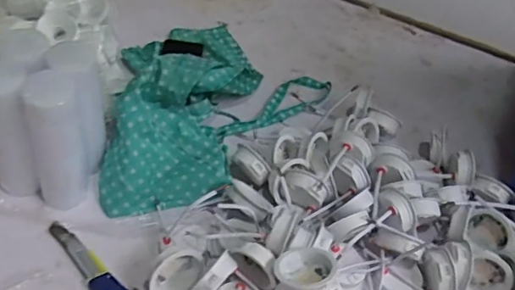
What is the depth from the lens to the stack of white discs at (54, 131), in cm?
68.7
